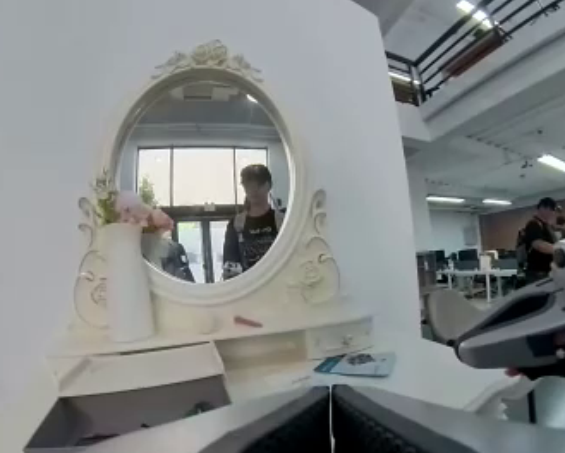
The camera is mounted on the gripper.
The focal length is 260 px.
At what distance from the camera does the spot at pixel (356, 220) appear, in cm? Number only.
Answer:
72.7
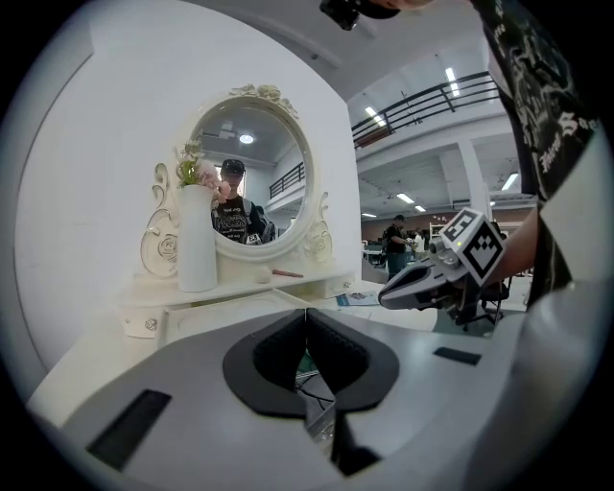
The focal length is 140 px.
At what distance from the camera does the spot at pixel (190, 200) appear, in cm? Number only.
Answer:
26.4
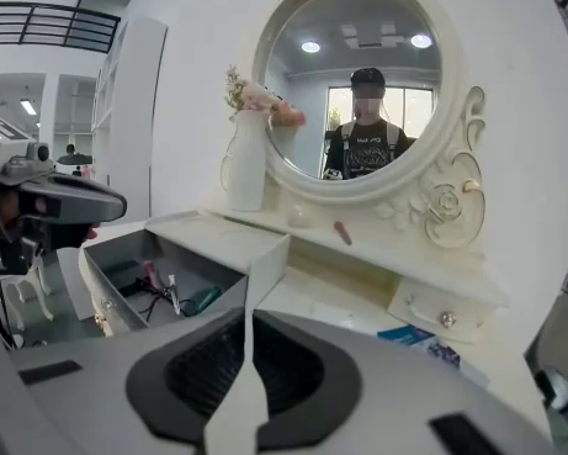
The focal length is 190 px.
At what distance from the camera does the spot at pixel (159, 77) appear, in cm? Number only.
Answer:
73.8
